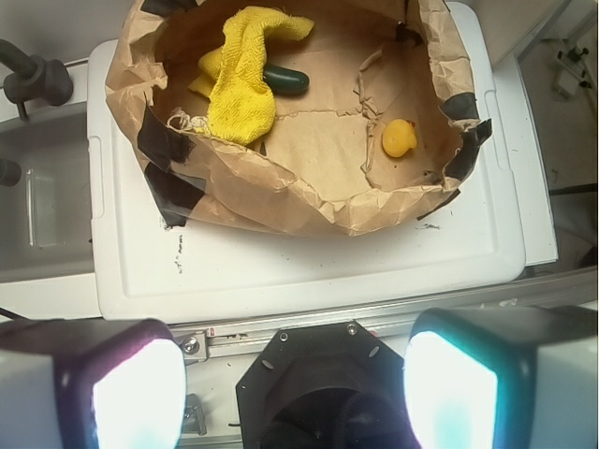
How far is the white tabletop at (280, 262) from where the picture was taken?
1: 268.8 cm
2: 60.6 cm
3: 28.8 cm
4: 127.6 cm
3
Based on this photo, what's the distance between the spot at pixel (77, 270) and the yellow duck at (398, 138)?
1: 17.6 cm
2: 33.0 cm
2
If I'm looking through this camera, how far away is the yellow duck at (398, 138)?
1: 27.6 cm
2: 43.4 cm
1
